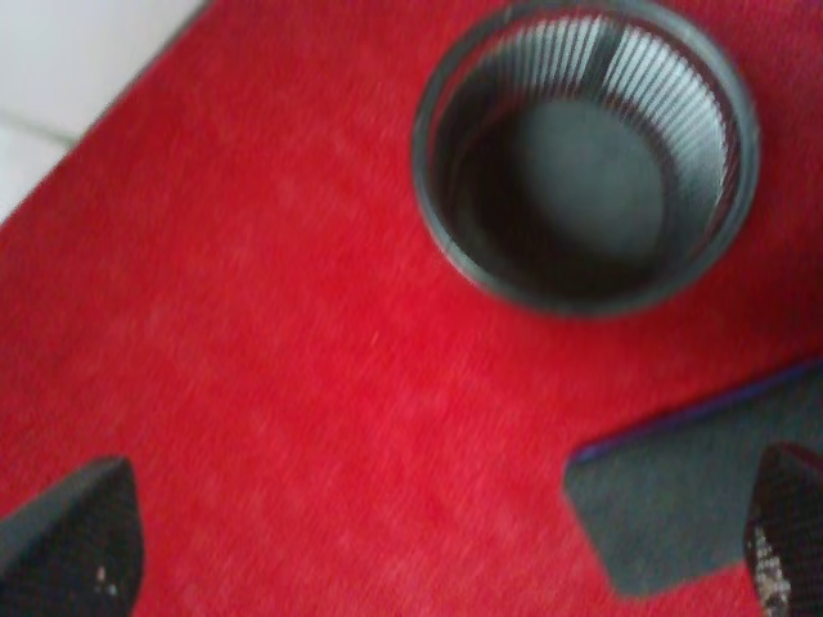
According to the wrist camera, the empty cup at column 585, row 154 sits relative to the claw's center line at 1.9 cm up.
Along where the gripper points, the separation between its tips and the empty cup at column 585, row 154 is 17.3 cm.
